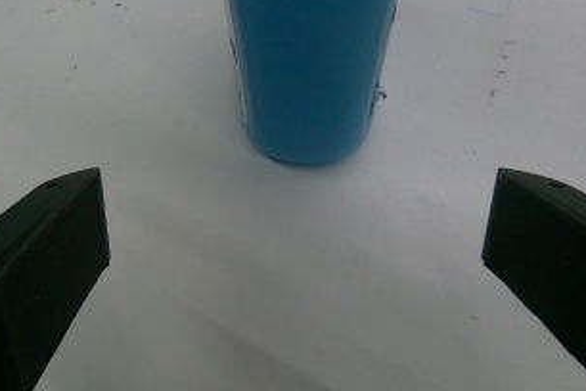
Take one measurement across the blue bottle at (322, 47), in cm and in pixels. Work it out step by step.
Actual size ~ 4.0 cm
Edge pixels: (232, 47), (383, 47)
Apparent size = 383 - 232 = 151 px
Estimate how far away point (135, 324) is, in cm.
12.4
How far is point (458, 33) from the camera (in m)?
0.17
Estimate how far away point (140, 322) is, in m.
0.12
